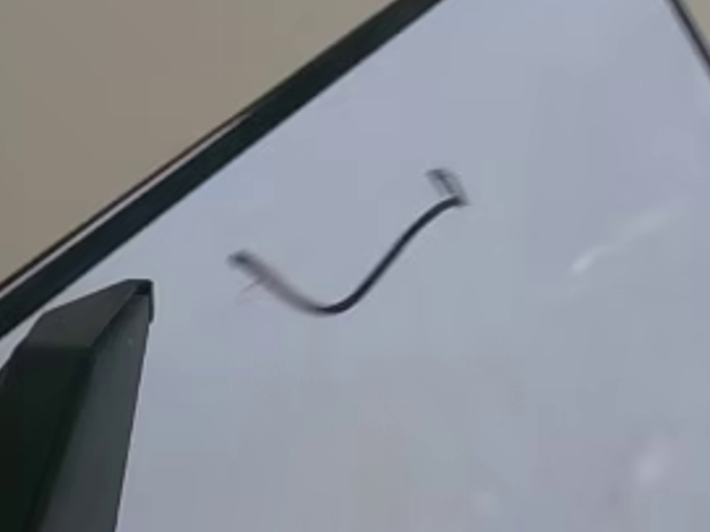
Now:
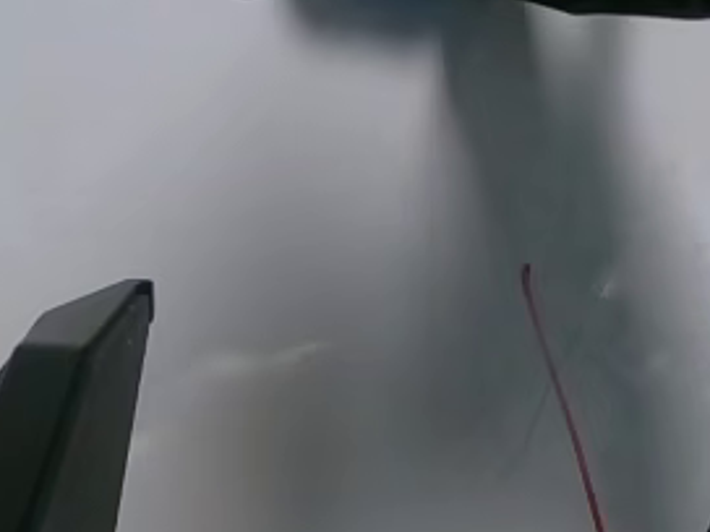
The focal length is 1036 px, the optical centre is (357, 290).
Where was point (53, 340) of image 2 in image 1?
on the gripper
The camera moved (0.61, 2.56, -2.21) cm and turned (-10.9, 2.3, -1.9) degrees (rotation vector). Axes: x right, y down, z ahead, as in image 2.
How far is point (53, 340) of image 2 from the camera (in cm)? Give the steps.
Match in image 1: it moves with the camera, so can't triangulate
Depth by eye ≈ 10.3 cm
